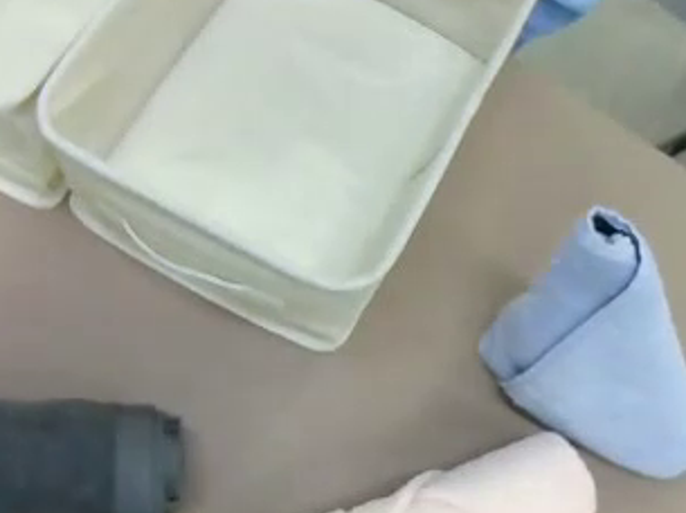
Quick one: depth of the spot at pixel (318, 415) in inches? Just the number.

21.2

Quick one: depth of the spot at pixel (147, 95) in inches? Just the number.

23.0

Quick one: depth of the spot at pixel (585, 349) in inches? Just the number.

18.0

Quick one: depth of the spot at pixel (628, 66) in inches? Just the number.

71.3

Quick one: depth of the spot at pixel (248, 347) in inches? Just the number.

21.5

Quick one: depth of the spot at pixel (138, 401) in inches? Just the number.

20.6

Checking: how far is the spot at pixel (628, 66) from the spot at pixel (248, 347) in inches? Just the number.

61.0

